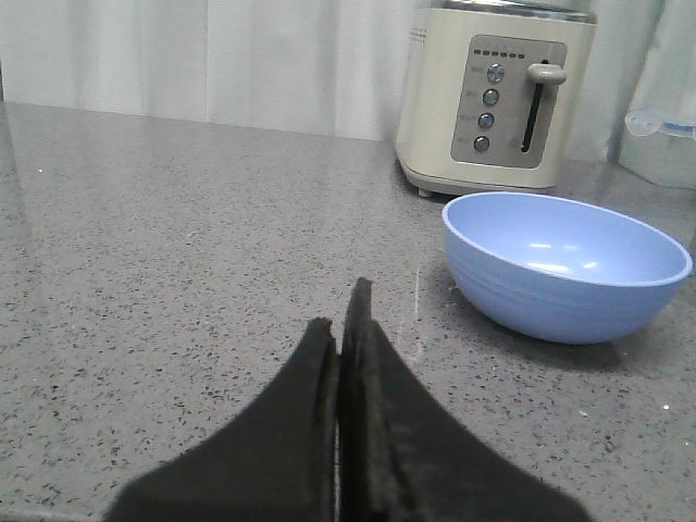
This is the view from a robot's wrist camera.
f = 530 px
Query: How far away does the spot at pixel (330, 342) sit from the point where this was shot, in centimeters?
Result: Estimated at 11.2 centimeters.
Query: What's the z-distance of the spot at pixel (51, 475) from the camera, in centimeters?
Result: 18.9 centimeters, roughly.
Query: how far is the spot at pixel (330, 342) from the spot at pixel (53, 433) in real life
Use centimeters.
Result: Looks like 15.5 centimeters.
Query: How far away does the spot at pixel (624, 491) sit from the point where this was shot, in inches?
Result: Estimated at 8.1 inches.
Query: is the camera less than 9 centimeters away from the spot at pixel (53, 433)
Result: No.
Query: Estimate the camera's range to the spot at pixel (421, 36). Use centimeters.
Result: Close to 50.8 centimeters.
